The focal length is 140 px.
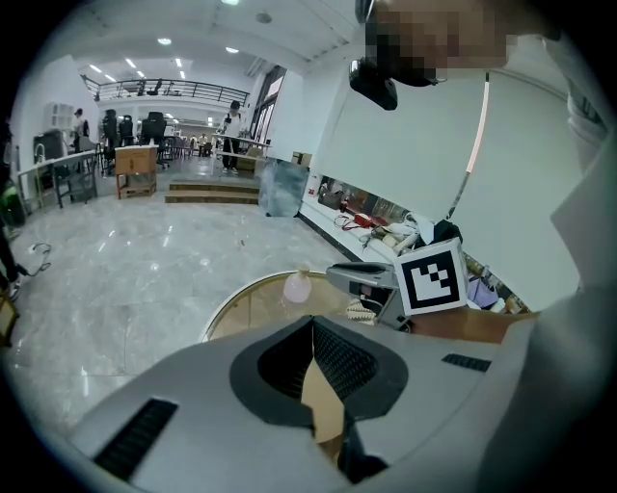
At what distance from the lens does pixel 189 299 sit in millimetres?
656

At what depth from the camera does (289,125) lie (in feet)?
7.469

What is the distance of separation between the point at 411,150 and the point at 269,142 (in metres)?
2.466

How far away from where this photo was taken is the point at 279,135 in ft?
8.426

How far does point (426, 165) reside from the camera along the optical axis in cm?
104.2

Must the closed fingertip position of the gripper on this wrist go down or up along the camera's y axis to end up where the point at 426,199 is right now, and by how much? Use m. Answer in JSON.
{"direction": "up", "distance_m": 0.484}

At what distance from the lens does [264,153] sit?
2.985m

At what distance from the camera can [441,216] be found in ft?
3.395

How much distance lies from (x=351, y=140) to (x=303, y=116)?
1111mm

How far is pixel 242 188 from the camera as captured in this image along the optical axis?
7.465 feet

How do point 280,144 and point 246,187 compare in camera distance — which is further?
point 280,144

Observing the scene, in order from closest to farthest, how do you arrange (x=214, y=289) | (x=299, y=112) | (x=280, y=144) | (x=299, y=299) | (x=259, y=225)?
(x=299, y=299), (x=214, y=289), (x=259, y=225), (x=299, y=112), (x=280, y=144)

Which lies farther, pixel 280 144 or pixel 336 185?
pixel 280 144

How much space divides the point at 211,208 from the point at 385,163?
2183 mm

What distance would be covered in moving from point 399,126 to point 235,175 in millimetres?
2876

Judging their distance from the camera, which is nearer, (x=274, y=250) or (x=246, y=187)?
(x=274, y=250)

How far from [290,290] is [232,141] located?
313.1 centimetres

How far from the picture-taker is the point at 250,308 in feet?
1.200

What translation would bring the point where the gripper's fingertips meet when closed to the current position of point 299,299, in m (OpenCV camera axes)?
(-0.037, 0.095, 0.273)

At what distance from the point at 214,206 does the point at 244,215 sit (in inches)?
18.76

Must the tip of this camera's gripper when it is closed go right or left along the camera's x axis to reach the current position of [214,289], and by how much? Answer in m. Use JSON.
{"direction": "left", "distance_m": 0.595}

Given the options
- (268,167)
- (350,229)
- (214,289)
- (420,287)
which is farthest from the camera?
(268,167)

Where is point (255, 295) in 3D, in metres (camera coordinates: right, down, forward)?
(-0.152, 0.139, 0.384)

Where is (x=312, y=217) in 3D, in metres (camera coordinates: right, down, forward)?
(0.042, -0.407, 2.031)

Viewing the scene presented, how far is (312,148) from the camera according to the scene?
6.197 feet

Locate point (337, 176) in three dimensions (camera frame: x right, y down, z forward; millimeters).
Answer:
(375, -928, 1821)

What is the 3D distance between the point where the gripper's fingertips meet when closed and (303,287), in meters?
0.278
